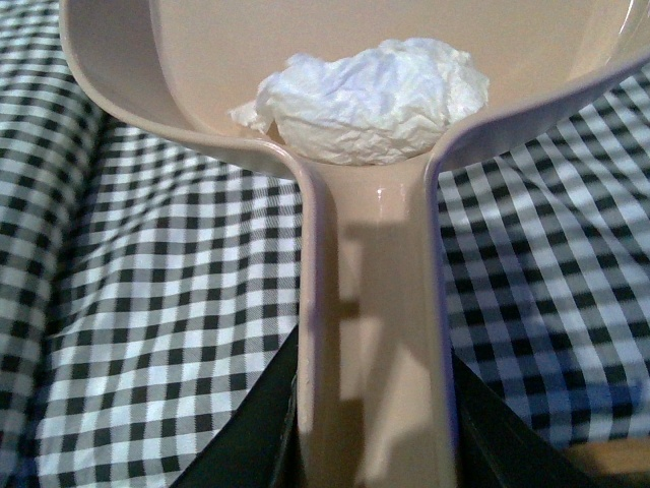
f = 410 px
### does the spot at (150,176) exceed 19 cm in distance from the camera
Yes

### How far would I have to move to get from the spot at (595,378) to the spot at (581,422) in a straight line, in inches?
1.0 in

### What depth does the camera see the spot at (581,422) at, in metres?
0.215 m

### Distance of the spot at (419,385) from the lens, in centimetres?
8.2 cm

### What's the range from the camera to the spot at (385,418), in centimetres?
8.3 cm

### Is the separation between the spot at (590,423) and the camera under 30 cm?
Yes

